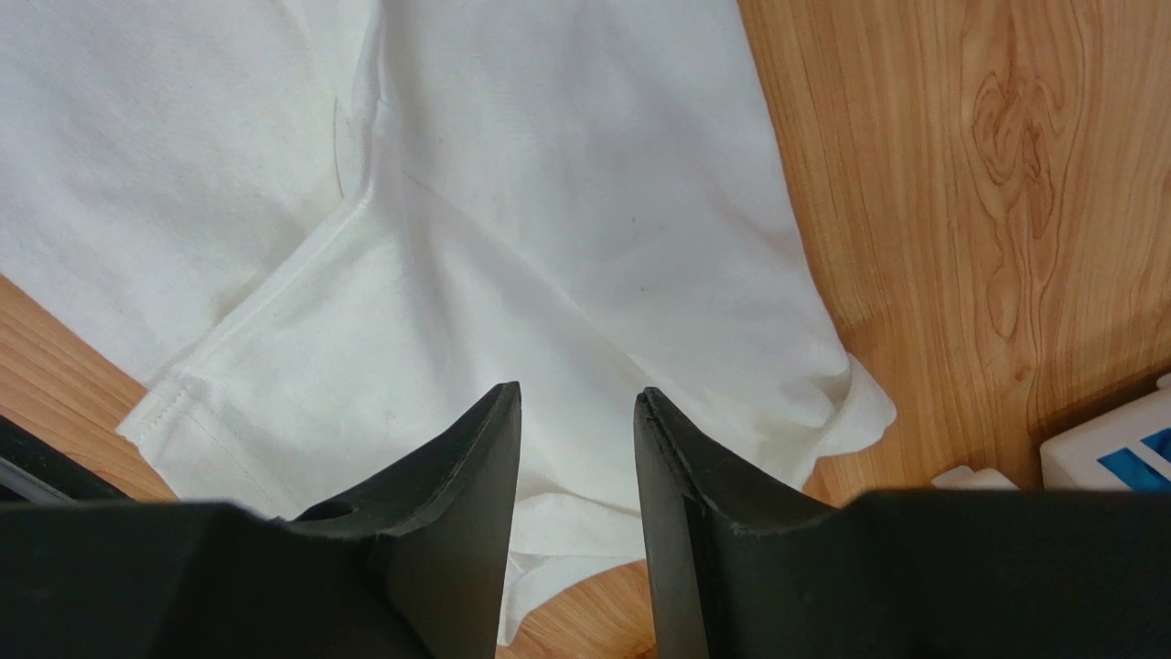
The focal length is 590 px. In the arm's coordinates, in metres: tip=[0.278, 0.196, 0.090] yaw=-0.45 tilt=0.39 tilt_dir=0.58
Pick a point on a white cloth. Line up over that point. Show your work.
White cloth: pixel (554, 248)
Going straight down, the gripper lands at: (534, 270)
Error right in the picture ≈ 0.009 m
Error up in the picture ≈ 0.007 m
Picture right, in the arm's axes = (cos(yaw), sin(yaw)) = (cos(-0.45), sin(-0.45)) = (0.900, -0.435)
Picture up, in the arm's axes = (-sin(yaw), cos(yaw)) = (0.435, 0.900)
Move = error right × picture right + error up × picture up = 0.009 × (0.900, -0.435) + 0.007 × (0.435, 0.900) = (0.011, 0.002) m
Target = tip + move = (0.278, 0.196) + (0.011, 0.002) = (0.289, 0.198) m
Length of the move = √(0.011² + 0.002²) = 0.011 m
Lined up already (within 0.02 m)? 0.011 < 0.02, so yes
